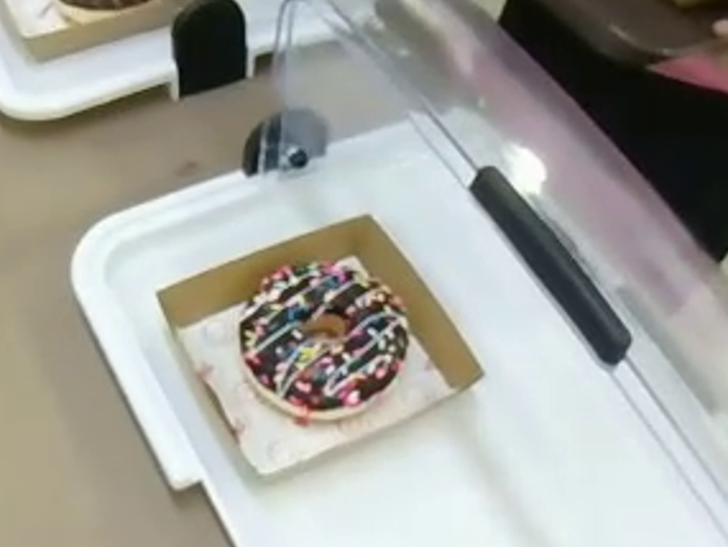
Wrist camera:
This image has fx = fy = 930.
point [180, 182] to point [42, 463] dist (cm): 21.6
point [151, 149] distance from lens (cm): 62.1
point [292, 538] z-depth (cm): 46.4
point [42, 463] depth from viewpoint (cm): 47.6
